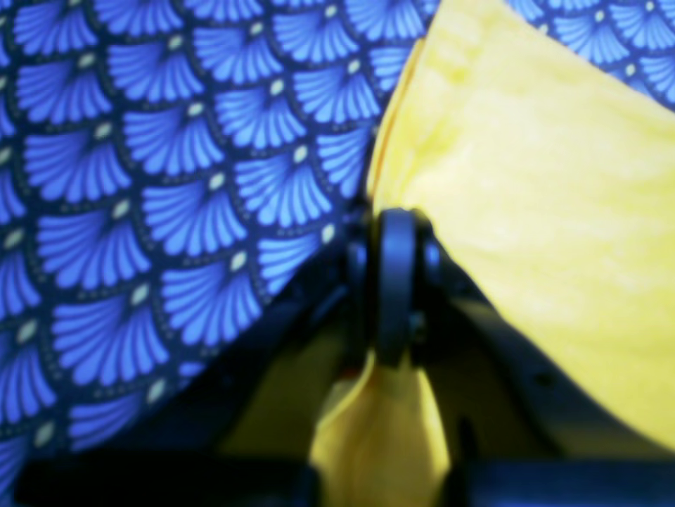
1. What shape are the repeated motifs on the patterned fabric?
Fan or scallop shapes
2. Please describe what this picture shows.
A dark gripper is positioned at the edge of a piece of yellow fabric, which lies on a blue cloth with a repeating pattern.
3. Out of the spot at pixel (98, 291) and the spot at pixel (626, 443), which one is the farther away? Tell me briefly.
Farther: the spot at pixel (98, 291)
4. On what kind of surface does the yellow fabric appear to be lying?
A blue patterned cloth
